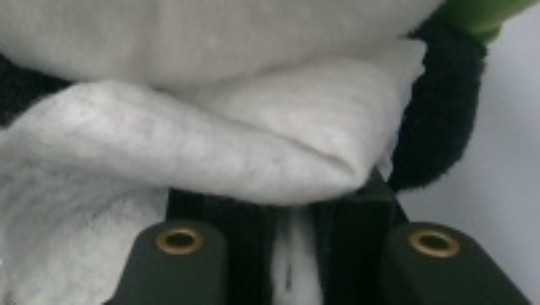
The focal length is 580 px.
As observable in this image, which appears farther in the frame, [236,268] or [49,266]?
[49,266]

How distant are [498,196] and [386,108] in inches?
5.89

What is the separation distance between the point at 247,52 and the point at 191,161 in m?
0.027

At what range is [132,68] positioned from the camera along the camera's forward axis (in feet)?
0.263

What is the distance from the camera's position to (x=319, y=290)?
3.38 inches

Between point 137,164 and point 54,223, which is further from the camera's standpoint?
point 54,223

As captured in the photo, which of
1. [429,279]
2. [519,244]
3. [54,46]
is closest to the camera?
[429,279]

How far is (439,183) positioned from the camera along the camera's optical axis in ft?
0.725

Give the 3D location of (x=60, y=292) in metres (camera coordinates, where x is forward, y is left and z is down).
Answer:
(0.103, 0.038, 0.025)

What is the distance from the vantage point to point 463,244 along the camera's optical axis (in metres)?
0.073

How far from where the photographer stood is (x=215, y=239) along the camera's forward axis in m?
0.073

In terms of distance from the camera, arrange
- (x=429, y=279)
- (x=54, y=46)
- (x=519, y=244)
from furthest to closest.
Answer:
(x=519, y=244), (x=54, y=46), (x=429, y=279)

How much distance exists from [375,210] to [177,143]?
0.027 metres

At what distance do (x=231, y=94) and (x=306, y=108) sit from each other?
0.017 metres

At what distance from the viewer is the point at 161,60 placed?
79 mm

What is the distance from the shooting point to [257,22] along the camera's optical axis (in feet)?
0.293

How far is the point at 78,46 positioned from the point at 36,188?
0.024m

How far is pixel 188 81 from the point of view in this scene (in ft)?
0.280

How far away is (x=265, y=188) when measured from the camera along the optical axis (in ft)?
0.249

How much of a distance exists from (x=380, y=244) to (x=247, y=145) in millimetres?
23

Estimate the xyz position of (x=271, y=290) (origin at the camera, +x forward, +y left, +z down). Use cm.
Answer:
(8.6, 0.0, 2.0)

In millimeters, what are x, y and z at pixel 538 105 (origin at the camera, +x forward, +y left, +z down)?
(232, -102, -18)

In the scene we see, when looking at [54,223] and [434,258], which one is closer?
[434,258]
